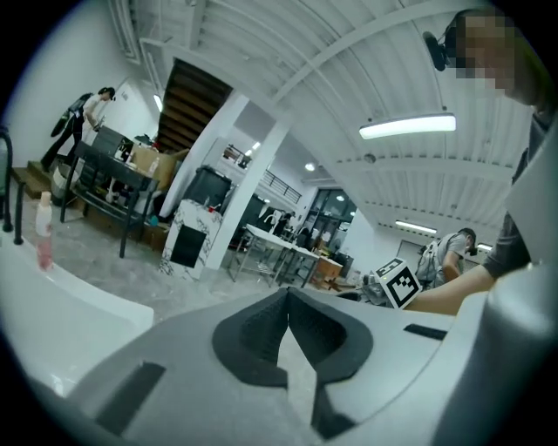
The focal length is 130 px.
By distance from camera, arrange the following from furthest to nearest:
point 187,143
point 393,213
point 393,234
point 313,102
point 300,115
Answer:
point 393,234 > point 393,213 > point 187,143 > point 300,115 > point 313,102

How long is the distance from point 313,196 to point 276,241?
177.18 inches

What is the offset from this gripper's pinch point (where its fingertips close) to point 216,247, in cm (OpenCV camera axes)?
(-91.7, 29.8, 159.4)

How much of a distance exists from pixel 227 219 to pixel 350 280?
478.9 centimetres

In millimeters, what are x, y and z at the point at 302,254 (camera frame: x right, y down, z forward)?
(384, 595, 2371)

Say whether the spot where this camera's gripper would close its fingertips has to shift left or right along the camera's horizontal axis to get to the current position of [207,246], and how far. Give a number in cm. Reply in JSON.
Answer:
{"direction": "left", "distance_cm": 79.9}

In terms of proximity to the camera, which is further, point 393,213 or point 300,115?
point 393,213

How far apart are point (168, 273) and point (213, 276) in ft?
1.88

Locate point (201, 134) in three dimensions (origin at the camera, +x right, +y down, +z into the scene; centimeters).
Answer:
(-114.7, -126.3, 150.4)

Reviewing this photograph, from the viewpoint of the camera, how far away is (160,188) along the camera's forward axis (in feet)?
4.46

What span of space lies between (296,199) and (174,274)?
18.399 ft

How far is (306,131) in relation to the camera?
2.11 m

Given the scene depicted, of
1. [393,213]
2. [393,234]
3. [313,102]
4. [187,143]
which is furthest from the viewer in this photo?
[393,234]

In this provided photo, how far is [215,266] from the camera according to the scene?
1.73 meters

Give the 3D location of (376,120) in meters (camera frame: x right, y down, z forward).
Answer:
(1.302, -1.417, 1.315)

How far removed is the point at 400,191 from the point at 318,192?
12.595 feet

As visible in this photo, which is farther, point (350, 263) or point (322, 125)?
point (350, 263)

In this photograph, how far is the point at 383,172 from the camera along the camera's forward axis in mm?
2163

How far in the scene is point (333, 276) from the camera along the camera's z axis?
3151 mm

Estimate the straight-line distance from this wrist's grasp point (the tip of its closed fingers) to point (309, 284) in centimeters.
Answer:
339.8

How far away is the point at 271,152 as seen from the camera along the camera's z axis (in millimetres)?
1869

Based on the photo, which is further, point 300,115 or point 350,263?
point 350,263

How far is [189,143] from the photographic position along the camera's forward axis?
7.928 ft

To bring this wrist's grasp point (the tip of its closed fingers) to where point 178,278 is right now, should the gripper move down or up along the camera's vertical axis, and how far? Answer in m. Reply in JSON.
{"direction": "down", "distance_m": 0.545}

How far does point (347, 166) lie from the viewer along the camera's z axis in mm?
2540

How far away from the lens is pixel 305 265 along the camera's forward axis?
2807 mm

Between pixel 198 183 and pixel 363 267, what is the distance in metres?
5.57
